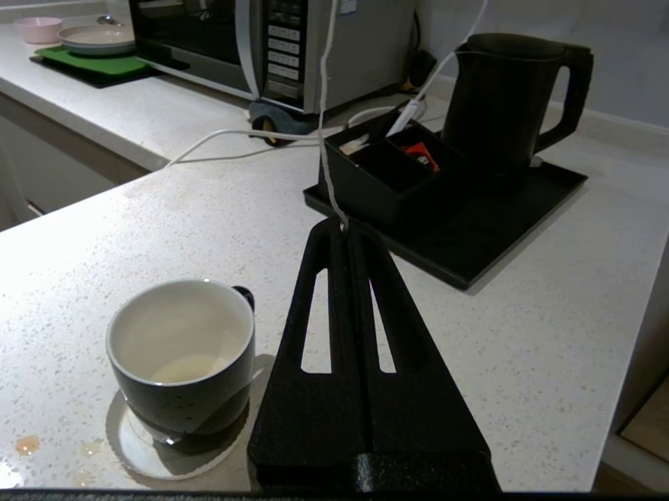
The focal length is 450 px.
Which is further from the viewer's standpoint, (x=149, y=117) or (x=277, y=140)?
(x=149, y=117)

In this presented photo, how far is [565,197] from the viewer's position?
632 mm

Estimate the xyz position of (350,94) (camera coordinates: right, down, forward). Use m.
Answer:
(0.028, -0.286, 0.843)

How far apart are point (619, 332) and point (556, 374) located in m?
0.098

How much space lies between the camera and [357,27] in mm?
779

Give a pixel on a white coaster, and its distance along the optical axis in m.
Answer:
(150,446), 0.309 m

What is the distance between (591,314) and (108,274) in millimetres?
487

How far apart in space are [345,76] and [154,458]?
691 mm

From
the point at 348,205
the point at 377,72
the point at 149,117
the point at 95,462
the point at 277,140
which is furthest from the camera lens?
the point at 377,72

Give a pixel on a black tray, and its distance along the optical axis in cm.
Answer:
[486,236], 54.8 cm

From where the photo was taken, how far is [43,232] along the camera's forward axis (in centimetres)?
49.4

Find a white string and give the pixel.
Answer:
(323, 105)

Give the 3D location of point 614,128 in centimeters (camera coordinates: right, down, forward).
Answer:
(48.5, -21.3, 82.1)

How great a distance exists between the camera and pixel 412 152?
1.999ft

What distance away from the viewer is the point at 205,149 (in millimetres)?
698

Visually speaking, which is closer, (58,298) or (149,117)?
(58,298)

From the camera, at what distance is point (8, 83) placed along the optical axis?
0.915 meters

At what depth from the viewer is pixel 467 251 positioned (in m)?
0.522

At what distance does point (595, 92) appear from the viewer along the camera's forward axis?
32.47 inches

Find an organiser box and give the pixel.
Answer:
(381, 173)

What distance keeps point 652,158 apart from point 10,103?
1294 mm
